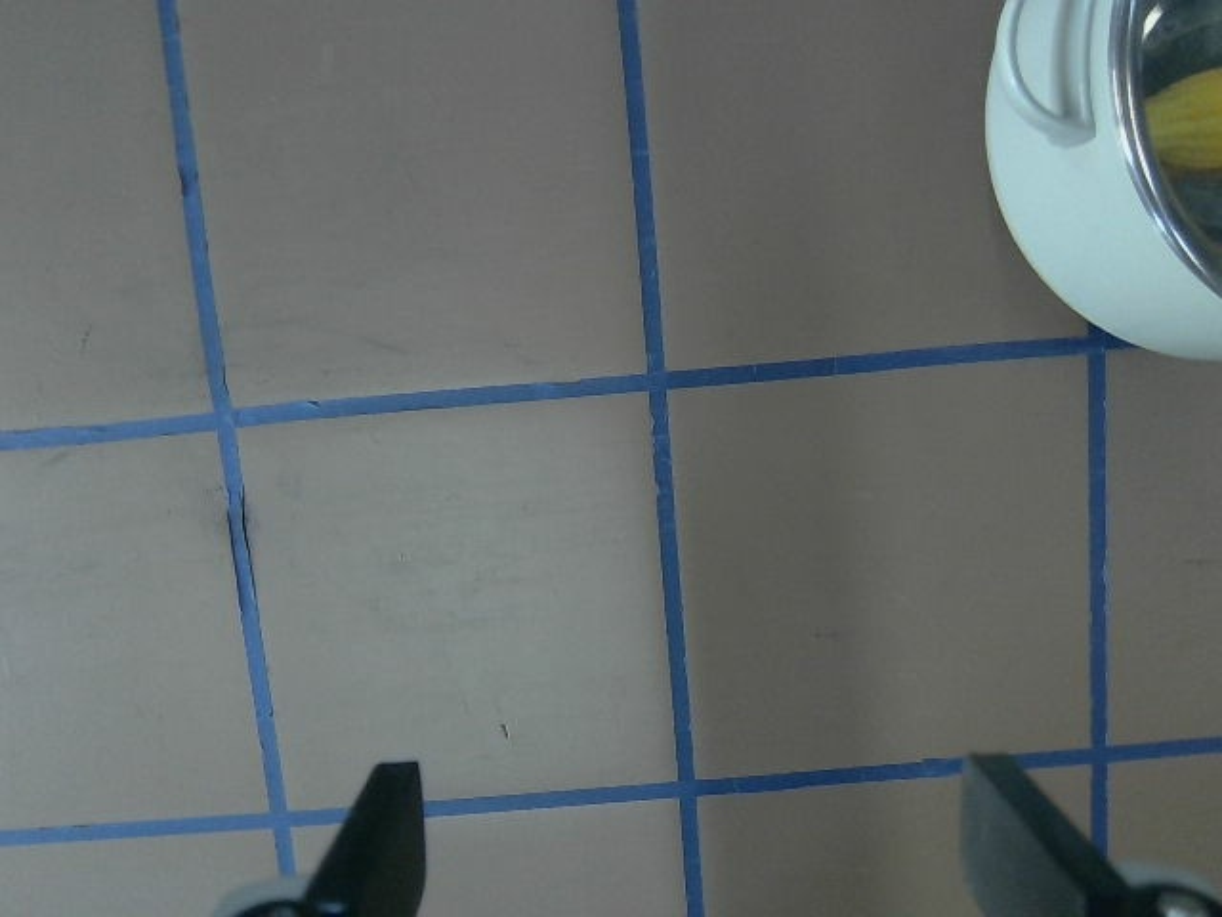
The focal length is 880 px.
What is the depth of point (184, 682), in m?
0.509
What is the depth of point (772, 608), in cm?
50.1
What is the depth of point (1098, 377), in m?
0.483
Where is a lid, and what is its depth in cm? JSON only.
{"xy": [1165, 39], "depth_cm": 42.2}
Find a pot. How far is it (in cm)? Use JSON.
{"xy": [1117, 228], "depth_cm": 36.6}
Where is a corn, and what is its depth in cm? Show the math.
Location: (1186, 113)
Opposite edges: (1183, 79), (1183, 170)
Span in pixels = 170 - 79 = 91 px
Real span ≈ 4.0 cm
Depth = focal length × real span / span in pixels = 880 × 4.0 / 91 = 38.7 cm
